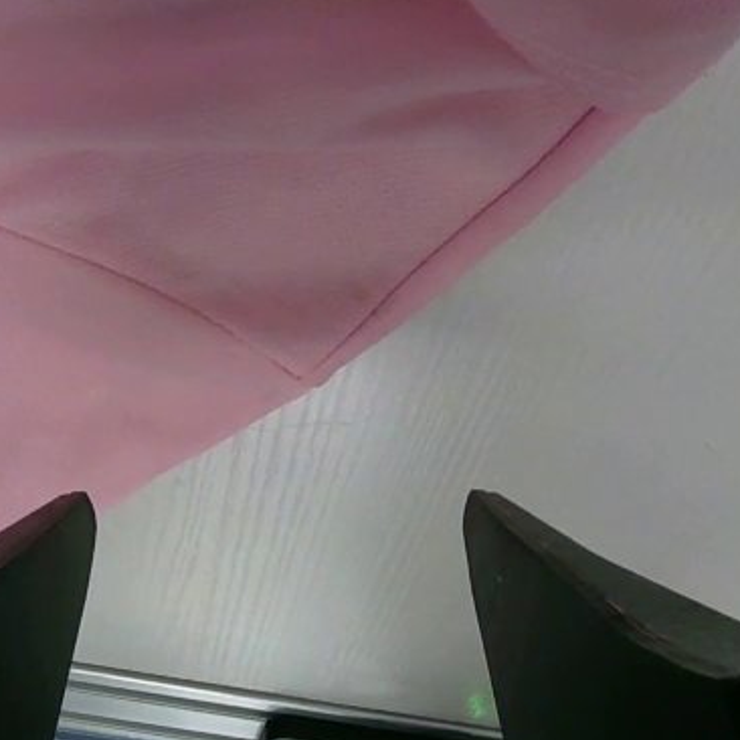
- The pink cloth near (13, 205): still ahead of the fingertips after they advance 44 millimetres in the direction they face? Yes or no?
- yes
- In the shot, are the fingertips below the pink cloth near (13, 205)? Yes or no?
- yes
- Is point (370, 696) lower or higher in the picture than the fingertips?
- lower
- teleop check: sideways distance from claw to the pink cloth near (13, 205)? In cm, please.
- 6.1 centimetres to the left
